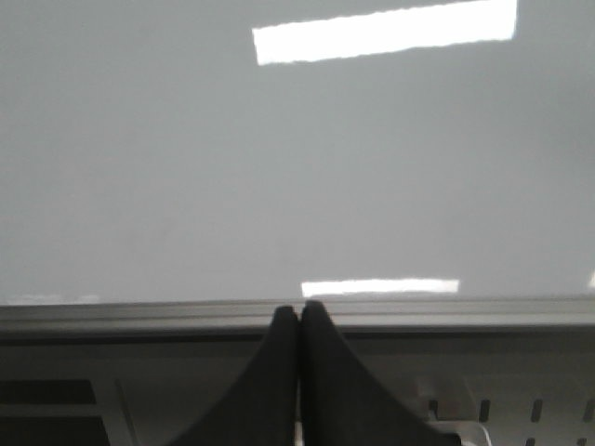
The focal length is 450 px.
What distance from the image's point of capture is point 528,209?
288mm

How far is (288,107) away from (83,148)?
14.8cm

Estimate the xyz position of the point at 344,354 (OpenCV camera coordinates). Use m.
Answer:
(0.008, 0.027, 0.087)

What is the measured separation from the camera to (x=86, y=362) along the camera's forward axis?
348 mm

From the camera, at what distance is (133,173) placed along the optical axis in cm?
31.8

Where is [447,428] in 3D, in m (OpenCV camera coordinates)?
(0.117, 0.173, 0.368)

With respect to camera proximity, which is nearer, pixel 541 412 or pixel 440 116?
pixel 440 116

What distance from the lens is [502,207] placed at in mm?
290

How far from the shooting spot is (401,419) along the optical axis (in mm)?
67

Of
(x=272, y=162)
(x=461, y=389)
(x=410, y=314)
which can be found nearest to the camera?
(x=410, y=314)

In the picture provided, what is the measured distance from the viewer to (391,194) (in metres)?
0.298

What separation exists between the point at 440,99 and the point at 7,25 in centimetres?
32.4

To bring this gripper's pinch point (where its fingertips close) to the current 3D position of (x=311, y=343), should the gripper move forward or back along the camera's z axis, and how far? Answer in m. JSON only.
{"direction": "back", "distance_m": 0.025}

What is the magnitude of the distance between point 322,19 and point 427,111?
3.85 inches

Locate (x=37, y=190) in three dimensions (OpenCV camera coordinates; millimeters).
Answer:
(-185, -16, 323)

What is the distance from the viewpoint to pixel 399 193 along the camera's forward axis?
29.7 cm

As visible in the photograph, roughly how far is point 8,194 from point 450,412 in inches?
14.58

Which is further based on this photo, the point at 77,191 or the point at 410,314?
the point at 77,191

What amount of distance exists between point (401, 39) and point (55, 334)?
0.987ft

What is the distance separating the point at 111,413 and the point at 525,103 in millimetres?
385

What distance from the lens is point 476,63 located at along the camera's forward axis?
30.4 centimetres

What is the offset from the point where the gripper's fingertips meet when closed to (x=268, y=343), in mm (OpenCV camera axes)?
(-7, -6, -25)

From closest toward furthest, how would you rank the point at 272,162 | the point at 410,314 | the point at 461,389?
the point at 410,314, the point at 272,162, the point at 461,389

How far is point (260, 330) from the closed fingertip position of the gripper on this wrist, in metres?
0.177

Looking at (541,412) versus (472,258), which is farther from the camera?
(541,412)

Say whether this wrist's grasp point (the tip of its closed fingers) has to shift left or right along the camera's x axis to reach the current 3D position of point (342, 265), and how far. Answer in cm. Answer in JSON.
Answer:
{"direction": "right", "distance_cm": 2.6}

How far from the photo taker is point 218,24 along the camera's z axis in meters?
0.327
